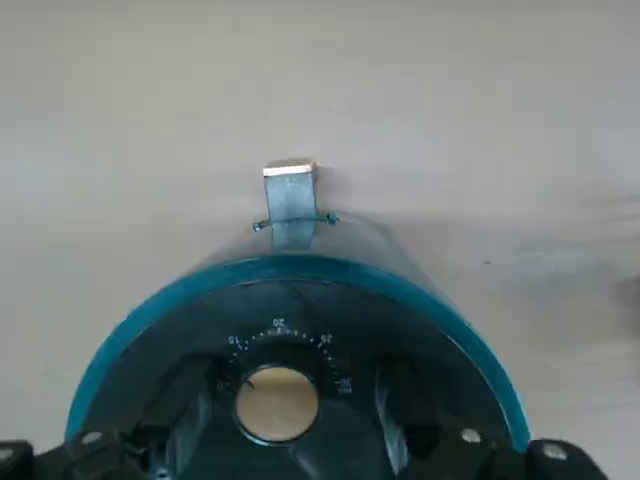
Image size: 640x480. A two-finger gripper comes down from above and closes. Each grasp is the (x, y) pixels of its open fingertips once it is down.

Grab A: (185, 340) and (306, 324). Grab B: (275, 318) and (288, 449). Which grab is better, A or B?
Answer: B

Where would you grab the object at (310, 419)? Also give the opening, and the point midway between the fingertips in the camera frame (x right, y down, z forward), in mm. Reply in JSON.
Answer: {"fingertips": [[210, 366], [349, 401]], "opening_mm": 58, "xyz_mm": [-18, 57, 156]}

